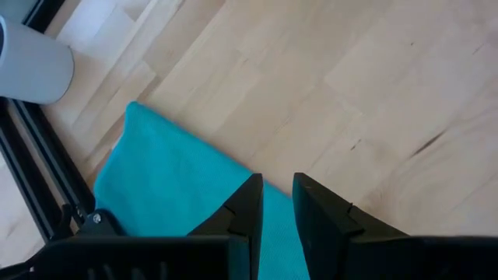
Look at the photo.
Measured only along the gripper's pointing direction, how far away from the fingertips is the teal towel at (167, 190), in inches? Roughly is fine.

5 in

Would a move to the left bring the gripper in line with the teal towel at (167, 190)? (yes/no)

yes

